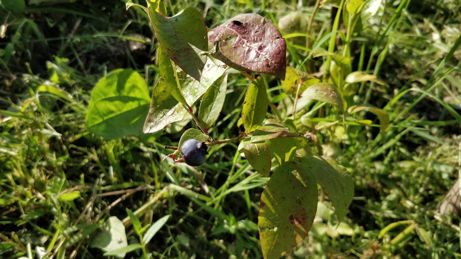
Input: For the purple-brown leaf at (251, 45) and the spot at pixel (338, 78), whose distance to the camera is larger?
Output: the spot at pixel (338, 78)
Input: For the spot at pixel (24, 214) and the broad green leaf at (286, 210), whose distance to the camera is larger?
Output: the spot at pixel (24, 214)
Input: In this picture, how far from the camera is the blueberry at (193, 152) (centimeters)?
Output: 19.3 cm
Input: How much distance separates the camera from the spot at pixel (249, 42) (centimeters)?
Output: 18.3 cm
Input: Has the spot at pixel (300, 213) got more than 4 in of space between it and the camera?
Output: yes
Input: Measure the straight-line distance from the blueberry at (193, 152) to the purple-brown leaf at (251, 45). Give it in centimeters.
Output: 5.2 cm
